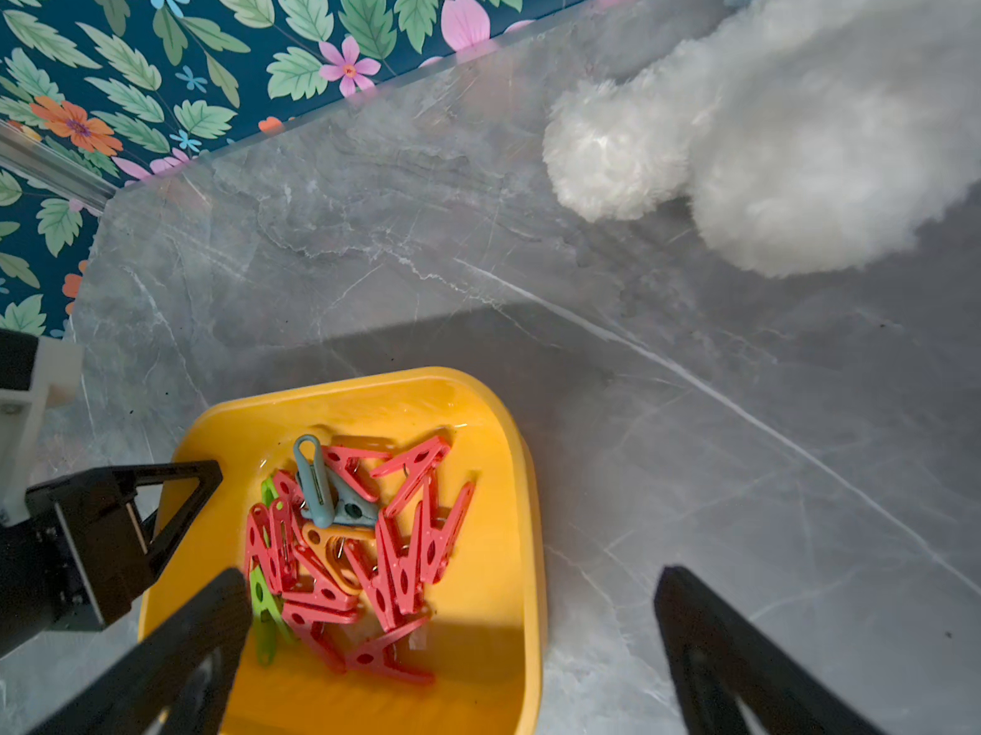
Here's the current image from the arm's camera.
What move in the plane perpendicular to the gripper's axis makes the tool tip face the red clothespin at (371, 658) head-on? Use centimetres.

4.0 centimeters to the left, then 16.0 centimeters down

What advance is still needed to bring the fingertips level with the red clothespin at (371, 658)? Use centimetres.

7.5 centimeters

